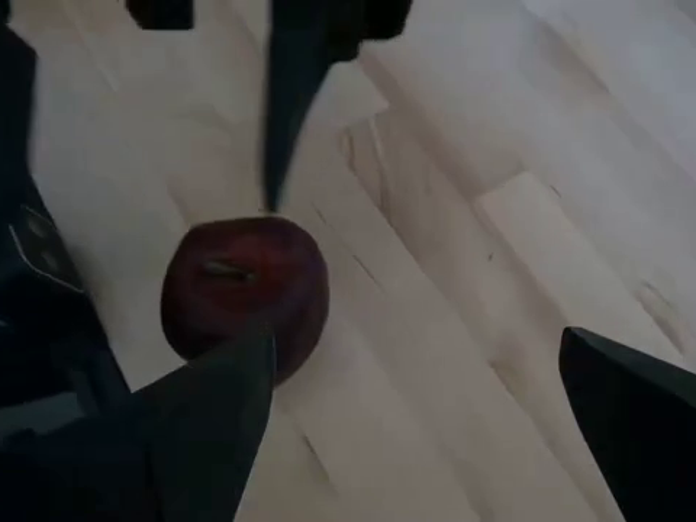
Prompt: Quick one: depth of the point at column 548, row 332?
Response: ~23.6 centimetres.

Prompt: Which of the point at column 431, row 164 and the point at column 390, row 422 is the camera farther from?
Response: The point at column 431, row 164.

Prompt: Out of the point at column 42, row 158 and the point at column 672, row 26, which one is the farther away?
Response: The point at column 672, row 26.

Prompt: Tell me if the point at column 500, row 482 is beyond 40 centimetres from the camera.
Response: No.

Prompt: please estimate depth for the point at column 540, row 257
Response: ~25.3 centimetres.

